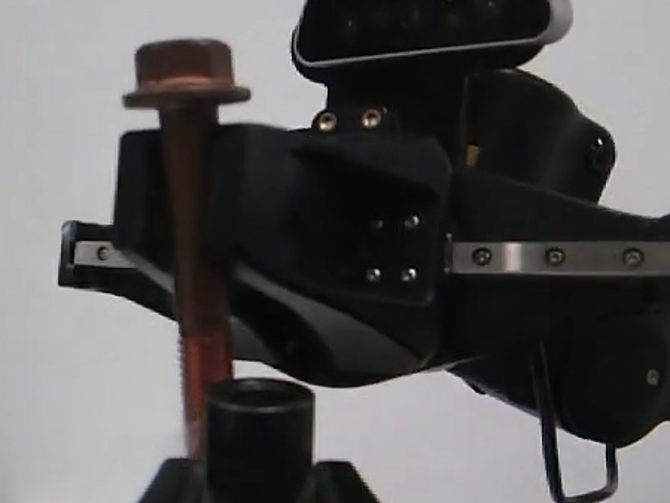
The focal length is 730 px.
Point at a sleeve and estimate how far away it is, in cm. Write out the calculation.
Position in the image: (258, 490)
Endpoints: (207, 497), (305, 497)
Size in pixels = 305 - 207 = 98 px
Actual size: about 1.4 cm
Distance from the camera = focal length * actual size / size in pixels = 730 * 1.4 / 98 = 10.4 cm
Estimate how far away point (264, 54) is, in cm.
62.8
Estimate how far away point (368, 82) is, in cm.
21.1
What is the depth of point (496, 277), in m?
0.17
